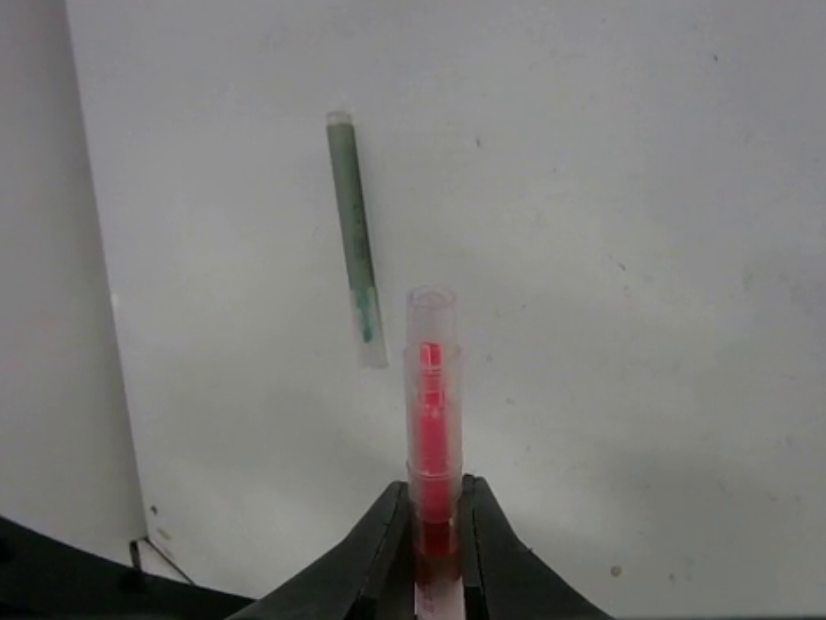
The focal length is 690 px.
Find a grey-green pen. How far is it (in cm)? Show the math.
Location: (340, 123)
Edges: (337, 112), (374, 366)
Size in pixels = sqrt((374 - 337)^2 + (366 - 112)^2) = 257 px
True size: about 12.2 cm
Distance = focal length * true size / size in pixels = 690 * 12.2 / 257 = 32.8 cm
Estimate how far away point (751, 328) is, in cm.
20.7
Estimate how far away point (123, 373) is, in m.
0.627
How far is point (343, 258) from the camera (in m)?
0.345
